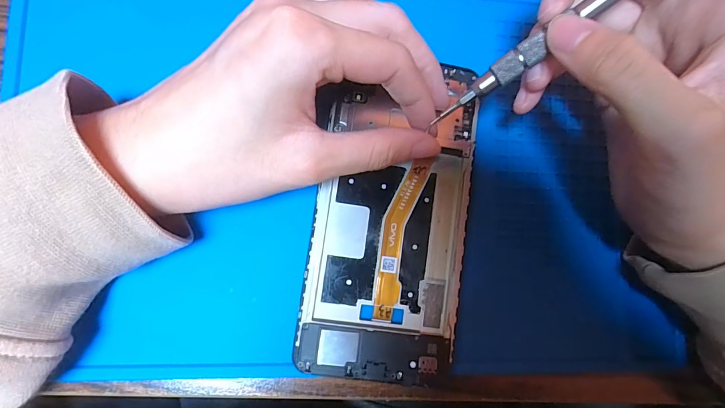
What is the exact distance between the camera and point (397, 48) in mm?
144

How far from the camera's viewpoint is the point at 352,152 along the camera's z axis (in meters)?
0.154

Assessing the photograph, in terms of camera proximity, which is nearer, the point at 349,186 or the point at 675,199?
the point at 675,199

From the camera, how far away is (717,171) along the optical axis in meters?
0.127

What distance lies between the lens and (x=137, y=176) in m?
0.134

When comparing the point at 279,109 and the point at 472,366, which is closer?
the point at 279,109

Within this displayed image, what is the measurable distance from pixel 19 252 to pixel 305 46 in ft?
0.354

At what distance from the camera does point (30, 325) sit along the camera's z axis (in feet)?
0.451

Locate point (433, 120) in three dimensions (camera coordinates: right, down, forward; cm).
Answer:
(3.0, -3.5, 16.8)

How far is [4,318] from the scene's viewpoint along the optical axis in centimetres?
13.1

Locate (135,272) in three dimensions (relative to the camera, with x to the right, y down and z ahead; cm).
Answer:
(-9.7, 3.0, 17.1)

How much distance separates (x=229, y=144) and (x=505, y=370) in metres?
0.159

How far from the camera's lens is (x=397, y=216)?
0.605ft

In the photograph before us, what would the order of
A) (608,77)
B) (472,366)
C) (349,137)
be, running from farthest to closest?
(472,366) → (349,137) → (608,77)

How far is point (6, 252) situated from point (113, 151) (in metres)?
0.043

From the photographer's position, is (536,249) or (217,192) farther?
(536,249)

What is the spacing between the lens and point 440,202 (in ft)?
0.617

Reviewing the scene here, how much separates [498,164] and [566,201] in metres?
0.040

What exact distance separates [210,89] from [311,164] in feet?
0.137

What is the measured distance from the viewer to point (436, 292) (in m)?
0.182

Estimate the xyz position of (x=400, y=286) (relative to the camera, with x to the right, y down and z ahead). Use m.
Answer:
(0.018, 0.038, 0.180)

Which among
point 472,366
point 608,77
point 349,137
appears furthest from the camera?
point 472,366

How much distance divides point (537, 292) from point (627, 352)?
5.4 centimetres
